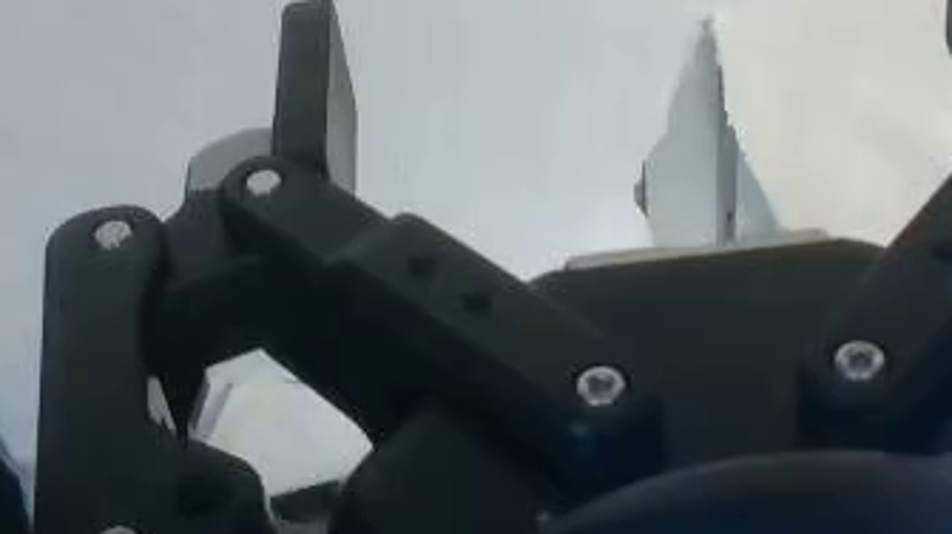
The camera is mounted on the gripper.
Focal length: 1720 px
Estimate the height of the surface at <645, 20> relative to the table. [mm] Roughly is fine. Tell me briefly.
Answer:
It's 0 mm up.
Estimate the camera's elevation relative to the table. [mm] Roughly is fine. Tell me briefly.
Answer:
It's 518 mm up.
